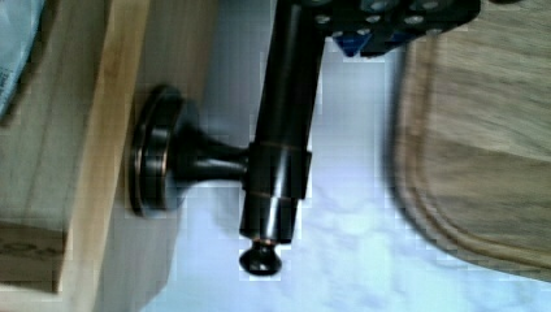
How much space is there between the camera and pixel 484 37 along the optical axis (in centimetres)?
22.9

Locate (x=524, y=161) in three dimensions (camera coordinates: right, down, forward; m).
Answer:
(0.136, 0.006, 0.225)

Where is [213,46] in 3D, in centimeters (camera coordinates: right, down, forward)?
(-4.2, -6.5, 24.6)

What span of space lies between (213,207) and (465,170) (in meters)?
0.146

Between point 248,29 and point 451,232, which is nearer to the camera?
point 451,232

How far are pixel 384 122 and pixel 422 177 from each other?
3.9 centimetres

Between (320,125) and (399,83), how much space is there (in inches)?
2.09

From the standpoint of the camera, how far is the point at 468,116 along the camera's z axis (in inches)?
8.93

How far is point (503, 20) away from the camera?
23.0 cm

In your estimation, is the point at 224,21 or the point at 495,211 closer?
the point at 495,211

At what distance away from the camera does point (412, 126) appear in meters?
0.226

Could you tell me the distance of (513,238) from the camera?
22.3 centimetres

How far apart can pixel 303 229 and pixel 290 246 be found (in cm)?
1.3

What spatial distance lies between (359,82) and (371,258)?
4.12 inches

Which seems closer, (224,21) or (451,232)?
(451,232)

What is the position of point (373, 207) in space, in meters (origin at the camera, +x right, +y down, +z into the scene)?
(0.054, 0.033, 0.238)

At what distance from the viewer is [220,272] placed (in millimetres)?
237

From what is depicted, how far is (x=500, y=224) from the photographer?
0.224m

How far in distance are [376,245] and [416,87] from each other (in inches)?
3.70

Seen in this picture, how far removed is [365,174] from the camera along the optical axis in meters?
0.239

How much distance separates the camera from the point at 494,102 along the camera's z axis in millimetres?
227
